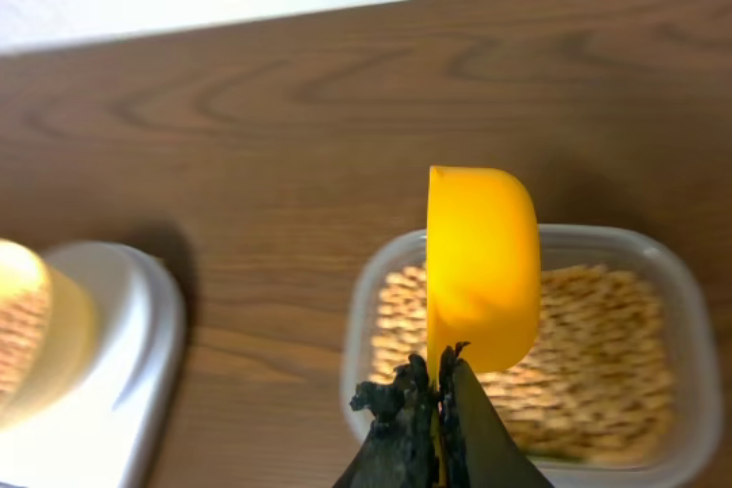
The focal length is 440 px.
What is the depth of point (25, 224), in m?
0.394
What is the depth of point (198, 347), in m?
0.309
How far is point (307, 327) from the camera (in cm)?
30.0
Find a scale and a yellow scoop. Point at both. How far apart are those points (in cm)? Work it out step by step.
Scale: pixel (83, 442), depth ≈ 27.2 cm
Yellow scoop: pixel (484, 239), depth ≈ 11.1 cm
Offset in the image plane ≈ 26.0 cm
Depth offset = 27.2 − 11.1 = 16.1 cm
Total distance = √(offset in the image plane² + depth offset²) = √(26.0² + 16.1²) = 30.6 cm
